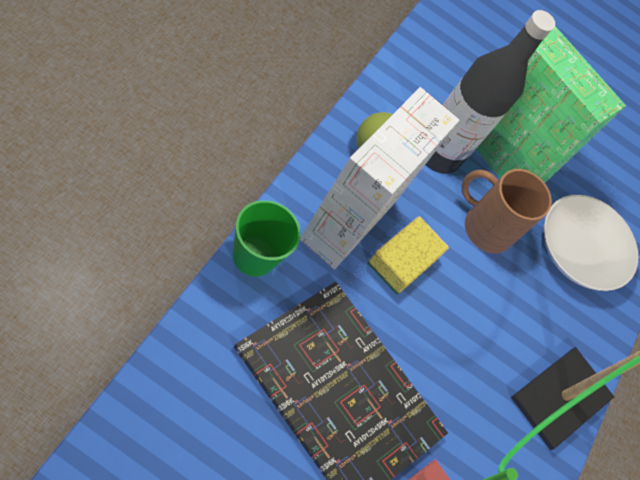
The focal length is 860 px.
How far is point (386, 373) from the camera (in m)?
1.079
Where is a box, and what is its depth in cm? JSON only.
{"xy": [377, 176], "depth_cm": 96.0}
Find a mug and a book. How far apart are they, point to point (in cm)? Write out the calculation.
Mug: pixel (495, 215), depth ≈ 115.7 cm
Book: pixel (340, 389), depth ≈ 105.1 cm
Offset in the image plane ≈ 30.3 cm
Depth offset = 115.7 − 105.1 = 10.6 cm
Distance = √(offset in the image plane² + depth offset²) = √(30.3² + 10.6²) = 32.1 cm
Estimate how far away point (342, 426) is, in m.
1.031
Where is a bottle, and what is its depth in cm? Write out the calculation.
Pixel: (488, 93)
Opposite edges: (466, 72), (509, 108)
Size in pixels = √((509 − 466)² + (108 − 72)²) = 56 px
Physical size ≈ 7.3 cm
Depth = focal length × physical size / size in pixels = 860 × 7.3 / 56 = 112.1 cm
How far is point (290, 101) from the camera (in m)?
2.267
